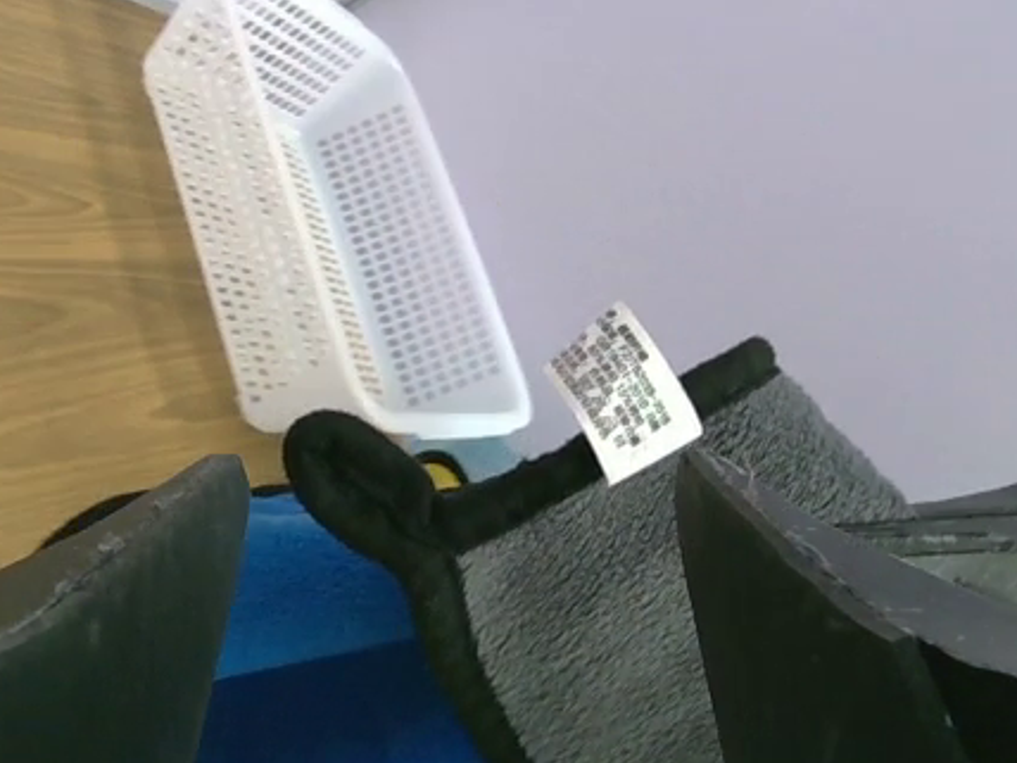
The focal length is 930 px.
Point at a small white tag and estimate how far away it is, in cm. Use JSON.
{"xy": [635, 412], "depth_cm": 17.0}
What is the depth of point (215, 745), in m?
0.209
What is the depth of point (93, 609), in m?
0.091
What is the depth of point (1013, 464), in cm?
63.1
